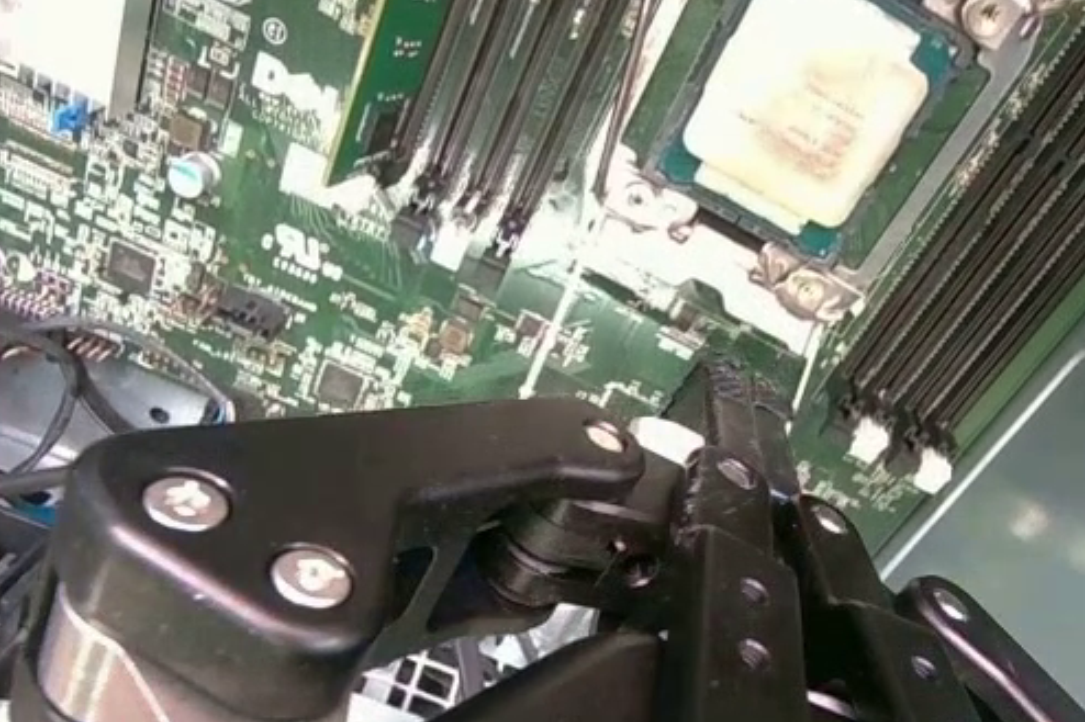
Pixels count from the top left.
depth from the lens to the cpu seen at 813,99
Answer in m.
Looking through the camera, the cpu seen at 813,99 is about 0.186 meters away.
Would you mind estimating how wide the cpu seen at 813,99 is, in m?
The real-world width of the cpu seen at 813,99 is close to 0.043 meters.
